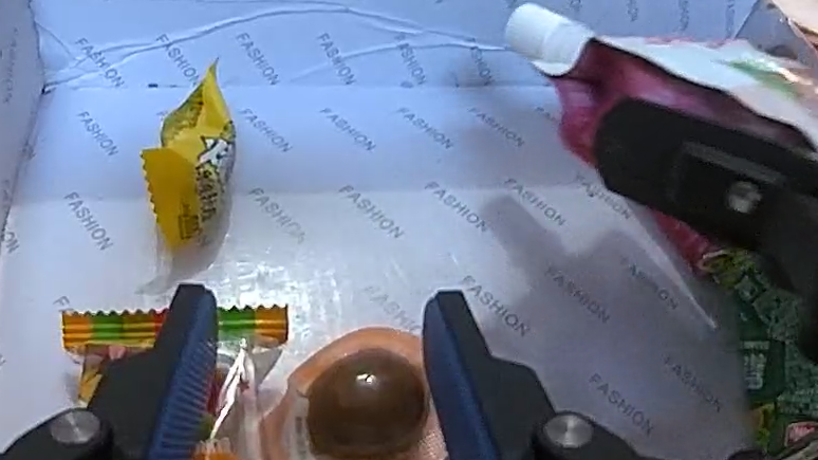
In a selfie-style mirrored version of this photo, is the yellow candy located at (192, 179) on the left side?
no

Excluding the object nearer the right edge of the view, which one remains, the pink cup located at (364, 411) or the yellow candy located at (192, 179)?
the yellow candy

